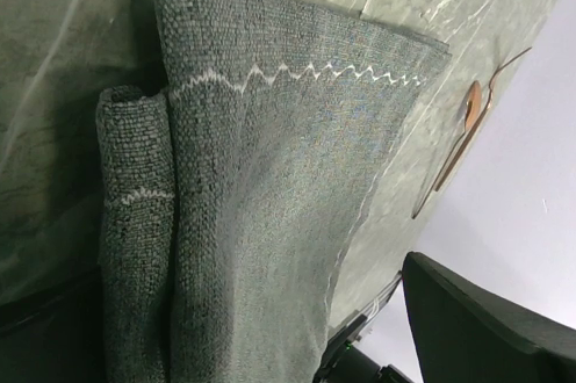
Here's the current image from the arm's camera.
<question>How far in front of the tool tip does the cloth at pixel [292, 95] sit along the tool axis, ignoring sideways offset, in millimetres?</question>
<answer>45 mm</answer>
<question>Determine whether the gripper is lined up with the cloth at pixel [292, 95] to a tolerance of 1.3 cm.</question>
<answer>no</answer>
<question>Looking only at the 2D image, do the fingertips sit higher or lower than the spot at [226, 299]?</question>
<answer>higher</answer>
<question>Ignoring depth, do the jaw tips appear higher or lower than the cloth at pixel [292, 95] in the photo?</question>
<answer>lower</answer>
